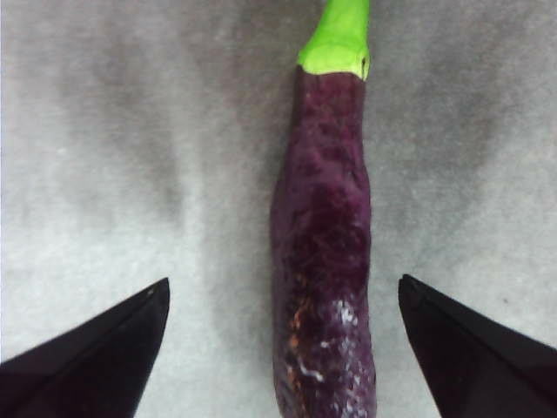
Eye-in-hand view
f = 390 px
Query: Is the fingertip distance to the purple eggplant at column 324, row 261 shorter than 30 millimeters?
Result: Yes.
